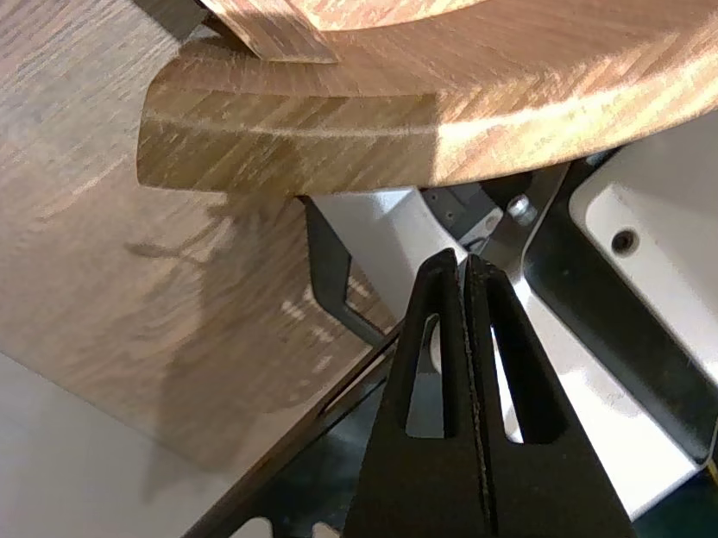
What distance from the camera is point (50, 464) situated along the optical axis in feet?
2.39

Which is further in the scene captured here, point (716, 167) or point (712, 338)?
point (712, 338)

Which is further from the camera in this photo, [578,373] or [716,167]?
[578,373]

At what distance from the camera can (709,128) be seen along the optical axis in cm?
18.9

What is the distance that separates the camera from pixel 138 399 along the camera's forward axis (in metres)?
0.86

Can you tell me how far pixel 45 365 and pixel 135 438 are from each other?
6.63 inches

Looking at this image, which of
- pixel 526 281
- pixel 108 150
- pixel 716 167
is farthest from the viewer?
pixel 108 150

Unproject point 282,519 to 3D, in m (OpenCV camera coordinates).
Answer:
(-0.037, 0.122, 0.273)

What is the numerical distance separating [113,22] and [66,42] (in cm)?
5.3

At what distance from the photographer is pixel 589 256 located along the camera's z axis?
0.785 ft

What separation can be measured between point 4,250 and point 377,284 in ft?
1.59

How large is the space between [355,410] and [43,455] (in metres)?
0.63

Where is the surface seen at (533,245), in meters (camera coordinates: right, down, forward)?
(0.075, -0.010, 0.233)

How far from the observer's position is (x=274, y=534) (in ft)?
0.90

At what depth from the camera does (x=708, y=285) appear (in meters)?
0.20

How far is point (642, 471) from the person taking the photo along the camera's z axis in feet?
0.84

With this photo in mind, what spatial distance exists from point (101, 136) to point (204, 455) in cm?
52.6

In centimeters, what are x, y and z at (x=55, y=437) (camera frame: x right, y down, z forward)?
(-39.5, 22.2, 76.2)

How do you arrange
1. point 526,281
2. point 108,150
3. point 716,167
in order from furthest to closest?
point 108,150 → point 526,281 → point 716,167

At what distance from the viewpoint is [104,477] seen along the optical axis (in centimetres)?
78.5

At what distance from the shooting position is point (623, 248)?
0.23 metres

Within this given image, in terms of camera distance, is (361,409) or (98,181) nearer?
(361,409)

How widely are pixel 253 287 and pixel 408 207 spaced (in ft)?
1.24
